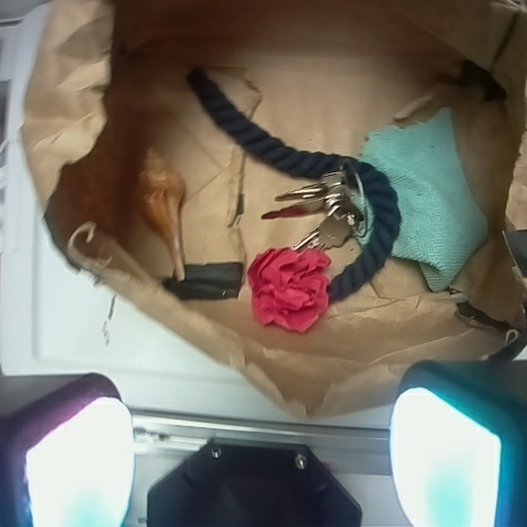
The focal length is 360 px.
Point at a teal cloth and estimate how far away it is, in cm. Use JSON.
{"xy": [445, 225], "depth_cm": 21.9}
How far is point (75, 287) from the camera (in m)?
0.26
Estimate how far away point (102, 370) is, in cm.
26.2
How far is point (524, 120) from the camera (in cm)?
14.4
